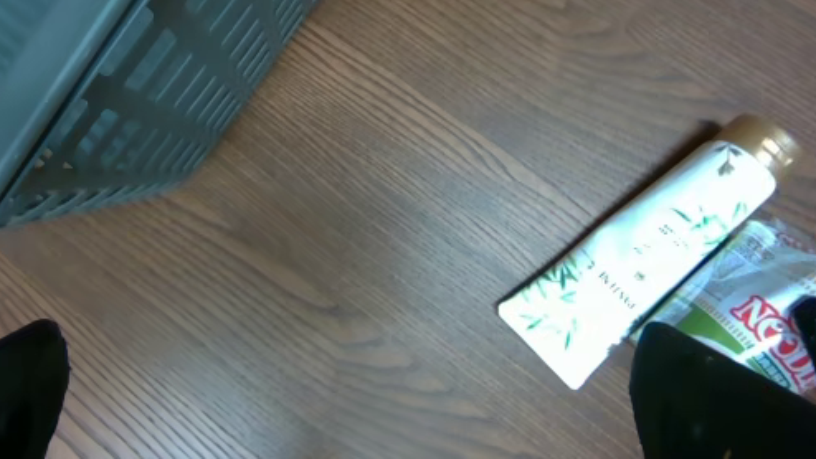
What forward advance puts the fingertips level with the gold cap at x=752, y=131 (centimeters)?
25.1 centimeters

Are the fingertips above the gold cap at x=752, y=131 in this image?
no

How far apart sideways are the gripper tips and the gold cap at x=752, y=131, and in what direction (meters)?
0.269 meters to the right

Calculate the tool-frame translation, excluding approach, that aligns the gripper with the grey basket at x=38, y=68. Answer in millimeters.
78 millimeters to the left; 33 millimeters up

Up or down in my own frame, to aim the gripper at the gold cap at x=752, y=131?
down

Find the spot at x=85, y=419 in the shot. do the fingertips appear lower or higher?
higher

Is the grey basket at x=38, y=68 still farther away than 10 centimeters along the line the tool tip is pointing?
no

